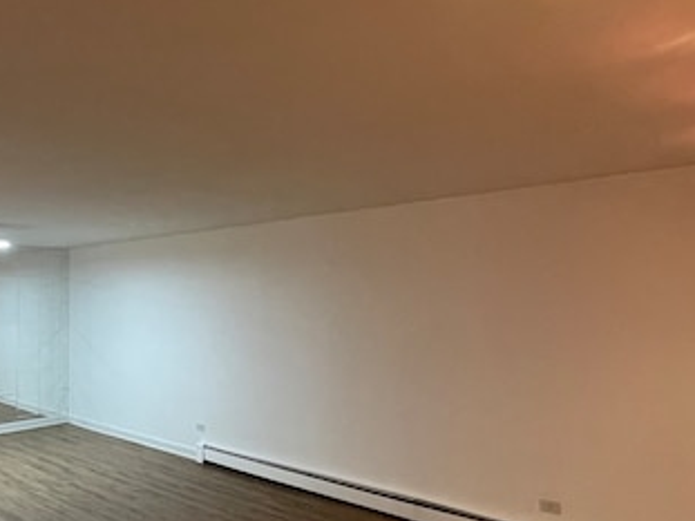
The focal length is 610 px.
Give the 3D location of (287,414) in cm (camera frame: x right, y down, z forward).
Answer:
(-60, 145, 567)

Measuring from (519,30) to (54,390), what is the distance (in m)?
7.98

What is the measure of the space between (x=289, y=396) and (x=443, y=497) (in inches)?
64.0

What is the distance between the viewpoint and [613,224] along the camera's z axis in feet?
13.8

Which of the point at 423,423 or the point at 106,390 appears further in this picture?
the point at 106,390

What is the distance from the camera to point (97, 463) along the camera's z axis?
6016mm

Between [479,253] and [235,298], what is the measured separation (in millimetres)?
2533

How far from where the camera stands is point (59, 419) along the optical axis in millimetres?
7816

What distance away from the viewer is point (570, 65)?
2.23 meters

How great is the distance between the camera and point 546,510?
434 centimetres

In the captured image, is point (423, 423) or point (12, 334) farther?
point (12, 334)

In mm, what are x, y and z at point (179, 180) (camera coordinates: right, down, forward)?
(-1079, -505, 3758)

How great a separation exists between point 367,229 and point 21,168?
111 inches

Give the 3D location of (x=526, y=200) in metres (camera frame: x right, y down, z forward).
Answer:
(1.16, -0.40, 4.52)

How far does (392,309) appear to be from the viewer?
5.07 meters

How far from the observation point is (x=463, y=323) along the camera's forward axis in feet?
15.5

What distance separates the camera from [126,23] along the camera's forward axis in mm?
1644

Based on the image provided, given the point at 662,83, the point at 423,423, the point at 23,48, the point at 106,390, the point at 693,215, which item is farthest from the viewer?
the point at 106,390

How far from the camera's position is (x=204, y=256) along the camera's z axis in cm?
639

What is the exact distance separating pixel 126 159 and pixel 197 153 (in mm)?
423

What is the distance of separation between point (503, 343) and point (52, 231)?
469 centimetres

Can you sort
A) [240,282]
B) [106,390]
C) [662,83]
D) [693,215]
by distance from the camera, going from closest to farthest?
[662,83] < [693,215] < [240,282] < [106,390]

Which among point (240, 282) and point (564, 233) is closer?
point (564, 233)
